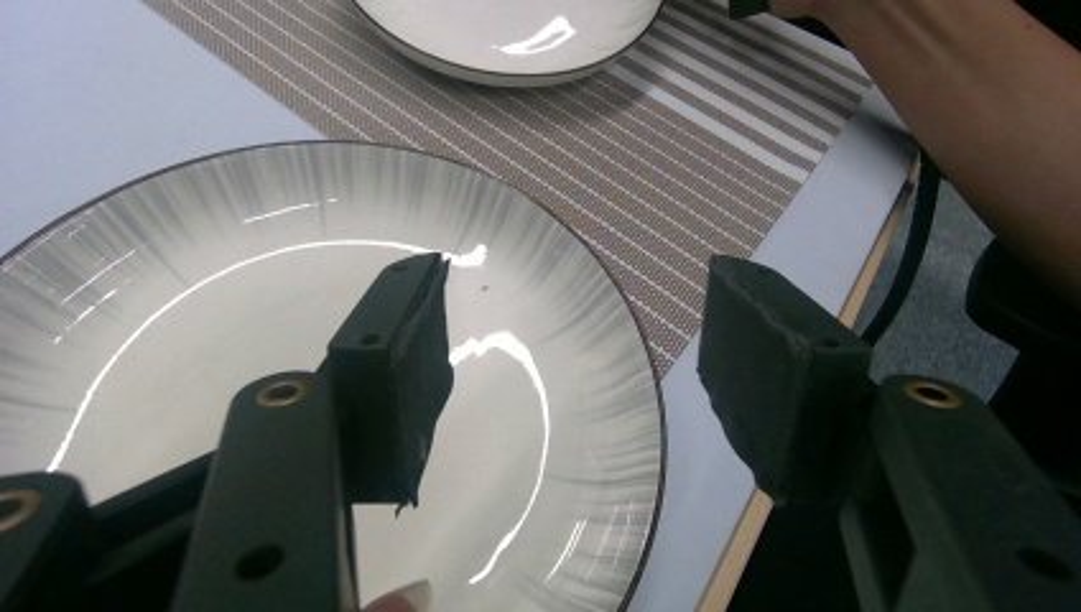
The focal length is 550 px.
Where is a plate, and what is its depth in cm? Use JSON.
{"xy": [511, 44], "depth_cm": 30.9}
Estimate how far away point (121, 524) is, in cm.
6.3
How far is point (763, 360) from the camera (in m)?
0.085
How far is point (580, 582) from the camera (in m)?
0.135
